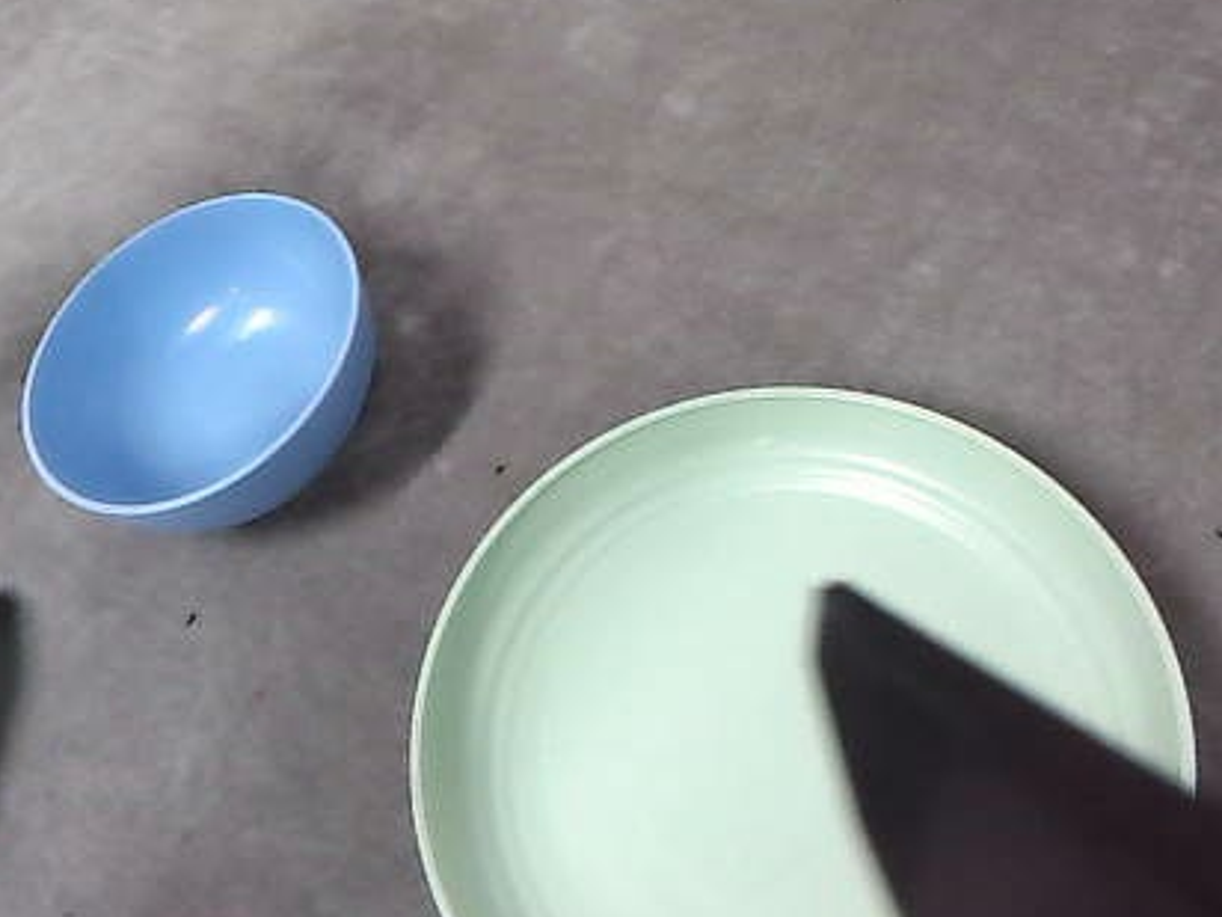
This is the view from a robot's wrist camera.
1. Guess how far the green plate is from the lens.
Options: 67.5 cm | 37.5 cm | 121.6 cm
37.5 cm
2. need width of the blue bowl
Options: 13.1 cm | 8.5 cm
13.1 cm
